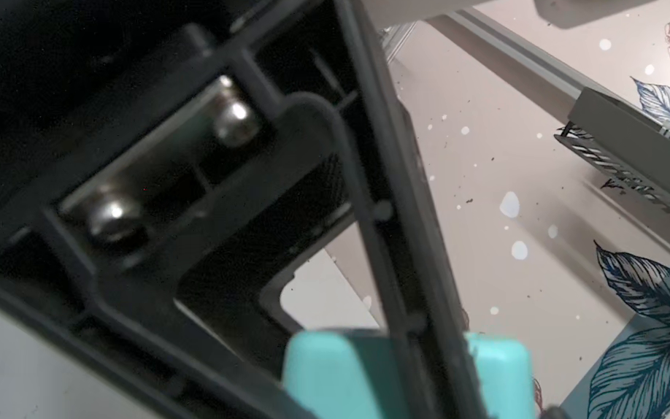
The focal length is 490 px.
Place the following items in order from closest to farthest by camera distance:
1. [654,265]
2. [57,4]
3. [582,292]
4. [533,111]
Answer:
[57,4] → [654,265] → [582,292] → [533,111]

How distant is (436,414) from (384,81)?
4.3 cm

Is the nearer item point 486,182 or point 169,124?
point 169,124

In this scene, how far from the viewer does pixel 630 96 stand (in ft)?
1.923

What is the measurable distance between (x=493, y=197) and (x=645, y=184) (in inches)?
10.45

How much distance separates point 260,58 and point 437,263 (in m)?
0.035

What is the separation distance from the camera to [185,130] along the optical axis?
0.070 metres

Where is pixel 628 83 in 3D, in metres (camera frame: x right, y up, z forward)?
(0.393, 0.157, 0.591)

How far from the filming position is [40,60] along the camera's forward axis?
6.7cm

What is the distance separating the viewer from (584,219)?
60.2cm

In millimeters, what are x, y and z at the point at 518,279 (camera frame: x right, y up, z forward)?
(249, -86, 641)

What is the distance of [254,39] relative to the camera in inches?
2.61

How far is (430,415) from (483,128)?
69.8 cm

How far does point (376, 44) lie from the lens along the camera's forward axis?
0.070 metres

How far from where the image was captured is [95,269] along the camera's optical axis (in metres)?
0.073

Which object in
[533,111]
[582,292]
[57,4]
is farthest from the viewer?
[533,111]

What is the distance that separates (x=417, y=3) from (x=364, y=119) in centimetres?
5.1

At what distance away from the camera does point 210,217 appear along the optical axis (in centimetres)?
7.7

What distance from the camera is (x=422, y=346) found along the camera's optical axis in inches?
2.69

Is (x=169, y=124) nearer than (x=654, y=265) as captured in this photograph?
Yes

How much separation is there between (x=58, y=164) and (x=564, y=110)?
685 mm

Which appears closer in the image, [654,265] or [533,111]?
[654,265]

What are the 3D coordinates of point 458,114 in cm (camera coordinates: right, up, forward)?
(19.9, 14.3, 74.6)
